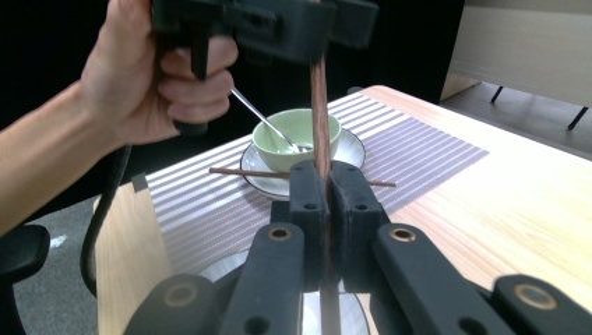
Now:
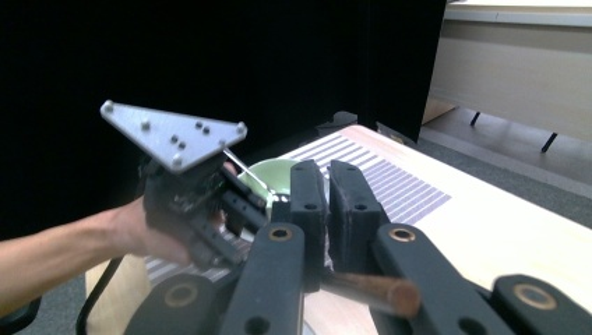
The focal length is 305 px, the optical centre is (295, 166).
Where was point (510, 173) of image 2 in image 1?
hidden
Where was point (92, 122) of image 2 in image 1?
hidden
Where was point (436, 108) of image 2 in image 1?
[455, 84]
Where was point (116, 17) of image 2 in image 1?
out of view
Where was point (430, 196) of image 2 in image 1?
[464, 152]
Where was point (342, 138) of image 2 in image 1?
[364, 98]
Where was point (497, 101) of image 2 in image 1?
[523, 74]
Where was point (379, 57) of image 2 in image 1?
[397, 27]
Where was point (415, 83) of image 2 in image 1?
[436, 53]
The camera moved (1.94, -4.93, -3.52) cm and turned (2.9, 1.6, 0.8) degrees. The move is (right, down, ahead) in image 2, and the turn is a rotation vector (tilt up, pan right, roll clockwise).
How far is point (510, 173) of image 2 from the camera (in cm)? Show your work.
In image 1: hidden, so can't triangulate
Depth ≈ 151.1 cm
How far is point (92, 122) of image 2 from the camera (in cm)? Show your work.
In image 1: hidden, so can't triangulate
Depth ≈ 113.8 cm
